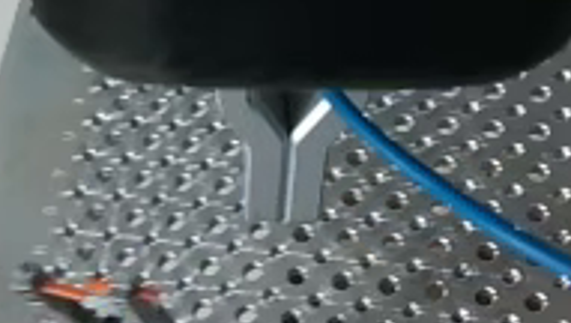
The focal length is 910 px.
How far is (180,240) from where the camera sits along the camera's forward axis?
16.67 inches

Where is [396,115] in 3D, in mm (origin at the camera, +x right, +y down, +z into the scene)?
(53, -22, 440)

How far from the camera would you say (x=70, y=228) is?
0.434 meters

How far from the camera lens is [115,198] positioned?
17.25 inches

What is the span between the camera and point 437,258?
0.408 meters

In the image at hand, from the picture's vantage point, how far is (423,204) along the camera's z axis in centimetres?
41.9

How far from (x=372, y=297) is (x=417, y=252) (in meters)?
0.029

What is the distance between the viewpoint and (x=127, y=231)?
428 mm

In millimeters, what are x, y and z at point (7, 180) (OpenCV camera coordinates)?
(-139, 10, 445)

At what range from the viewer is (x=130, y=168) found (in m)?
0.443

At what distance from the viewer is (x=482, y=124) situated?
0.434 m

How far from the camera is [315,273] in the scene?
0.411 meters

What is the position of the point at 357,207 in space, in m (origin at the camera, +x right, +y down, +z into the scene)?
(0.033, 0.021, 0.422)
